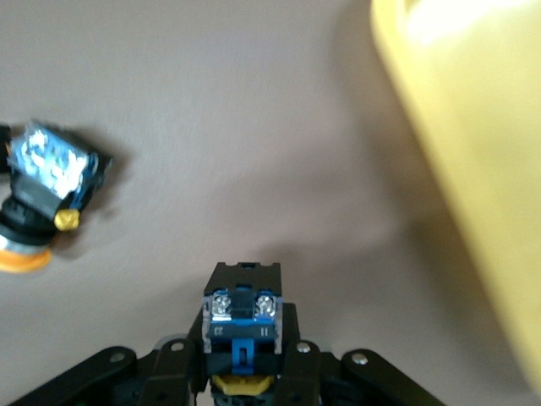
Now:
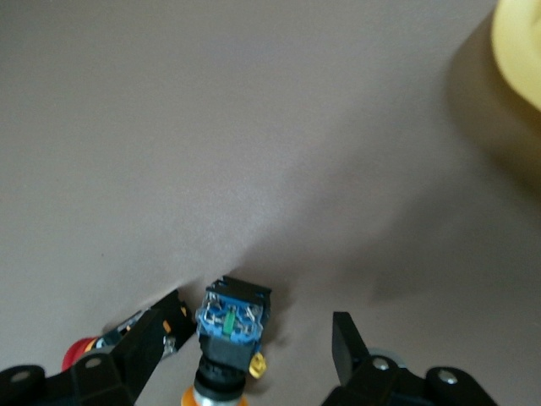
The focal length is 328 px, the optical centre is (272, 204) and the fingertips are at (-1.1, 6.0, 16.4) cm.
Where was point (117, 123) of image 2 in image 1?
out of view
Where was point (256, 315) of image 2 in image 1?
[81, 165]
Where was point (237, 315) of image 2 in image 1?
[58, 159]
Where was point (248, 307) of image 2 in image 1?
[73, 154]
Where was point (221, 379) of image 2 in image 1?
[21, 218]
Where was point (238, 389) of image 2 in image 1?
[41, 237]
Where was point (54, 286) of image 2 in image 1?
out of view
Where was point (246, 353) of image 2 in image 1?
[56, 200]
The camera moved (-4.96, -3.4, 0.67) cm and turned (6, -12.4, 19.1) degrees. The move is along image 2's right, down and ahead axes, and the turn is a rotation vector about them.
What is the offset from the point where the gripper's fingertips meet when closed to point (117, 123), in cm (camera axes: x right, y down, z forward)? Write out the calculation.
In image 1: out of view, so can't triangulate
Depth by eye: about 21.0 cm
Right of the camera = (x - centre x) * depth / focal length = (117 - 272) * 21.0 / 328 = -9.9 cm
Down from the camera = (y - centre y) * depth / focal length = (123 - 204) * 21.0 / 328 = -5.2 cm
Offset = (right, down, depth) - fingertips = (-9.9, -5.2, 21.0) - (-1.1, 6.0, 16.4) = (-8.8, -11.2, 4.6) cm
Between the fingers? no
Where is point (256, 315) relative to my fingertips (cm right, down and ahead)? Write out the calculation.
In image 1: (81, 165)
Lens distortion: small
Without the rotation = (81, 165) rotated by (-6, 12.4, -19.1) degrees = (169, 249)
Parallax in x = 169 - 256 = -87 px
Pixels from centre = 169 - 272 = -103 px
Depth = (focal length * move right - pixels from centre * move ahead) / parallax = (328 * (-4.96) - (-103) * 0.67) / (-87) = (-1626.88 - (-69.01)) / (-87) = -1557.87 / (-87) = 17.9 cm
Right of the camera = (x - centre x) * depth / focal length = (256 - 272) * 17.9 / 328 = -0.9 cm
Down from the camera = (y - centre y) * depth / focal length = (315 - 204) * 17.9 / 328 = 6.1 cm
Offset = (right, down, depth) - fingertips = (-0.9, 6.1, 17.9) - (-1.1, 6.0, 16.4) = (0.2, 0.1, 1.5) cm
Between the fingers? maybe
